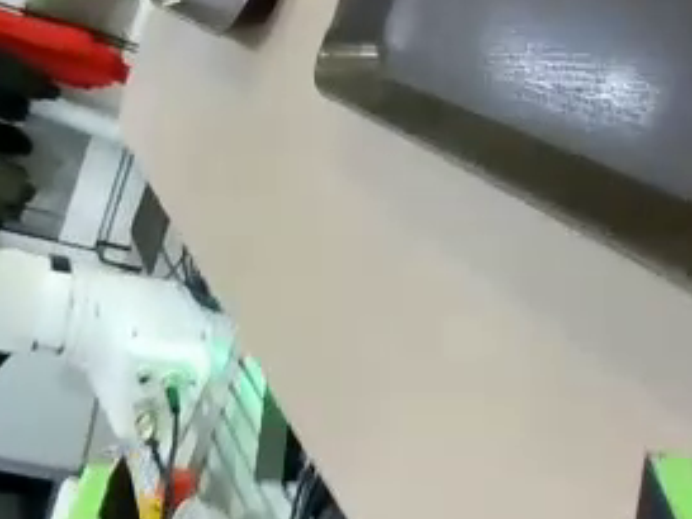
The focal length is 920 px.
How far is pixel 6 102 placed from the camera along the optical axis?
4.120 m

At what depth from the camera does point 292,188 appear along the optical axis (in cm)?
52.4

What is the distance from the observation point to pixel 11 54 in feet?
13.196

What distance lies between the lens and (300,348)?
466 mm

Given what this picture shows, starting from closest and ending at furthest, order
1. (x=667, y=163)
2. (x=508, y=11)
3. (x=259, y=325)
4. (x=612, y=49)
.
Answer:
(x=667, y=163), (x=612, y=49), (x=508, y=11), (x=259, y=325)

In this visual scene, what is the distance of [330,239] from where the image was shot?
0.462m

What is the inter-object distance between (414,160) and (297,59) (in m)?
0.194

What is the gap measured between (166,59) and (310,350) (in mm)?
552

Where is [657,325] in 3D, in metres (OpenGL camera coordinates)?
(0.089, -0.020, -0.255)

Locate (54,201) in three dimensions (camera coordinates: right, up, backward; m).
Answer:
(-1.459, 0.282, -4.452)

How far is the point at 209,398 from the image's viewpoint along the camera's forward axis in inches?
38.02

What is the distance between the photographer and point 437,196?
38.0cm

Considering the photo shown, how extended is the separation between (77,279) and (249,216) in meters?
0.435

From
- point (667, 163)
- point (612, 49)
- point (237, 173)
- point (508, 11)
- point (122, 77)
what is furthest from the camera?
point (122, 77)

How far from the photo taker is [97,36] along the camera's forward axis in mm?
4228

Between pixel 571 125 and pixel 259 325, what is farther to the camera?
pixel 259 325

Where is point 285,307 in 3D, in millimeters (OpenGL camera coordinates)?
(-33, -26, -496)

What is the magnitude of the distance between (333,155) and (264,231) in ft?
0.274

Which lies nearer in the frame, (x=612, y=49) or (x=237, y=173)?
(x=612, y=49)

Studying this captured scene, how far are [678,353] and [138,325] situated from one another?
78.2cm

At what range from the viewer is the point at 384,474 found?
370 mm

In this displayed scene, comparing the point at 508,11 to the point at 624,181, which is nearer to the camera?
the point at 624,181

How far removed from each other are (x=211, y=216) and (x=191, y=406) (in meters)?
0.381
